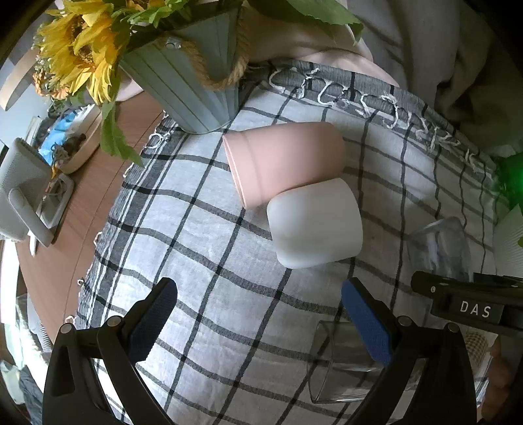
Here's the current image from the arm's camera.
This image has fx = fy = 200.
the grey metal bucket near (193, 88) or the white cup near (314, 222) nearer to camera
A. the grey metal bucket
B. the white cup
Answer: B. the white cup
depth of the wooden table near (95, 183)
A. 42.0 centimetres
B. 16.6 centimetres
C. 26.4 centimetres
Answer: C. 26.4 centimetres
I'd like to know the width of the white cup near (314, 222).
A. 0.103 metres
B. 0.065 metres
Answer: B. 0.065 metres
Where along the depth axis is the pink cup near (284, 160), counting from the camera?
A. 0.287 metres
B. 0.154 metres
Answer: B. 0.154 metres
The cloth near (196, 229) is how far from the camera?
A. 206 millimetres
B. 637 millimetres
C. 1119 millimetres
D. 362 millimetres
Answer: A. 206 millimetres
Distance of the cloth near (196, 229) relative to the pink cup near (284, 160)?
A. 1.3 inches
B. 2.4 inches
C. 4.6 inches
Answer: C. 4.6 inches
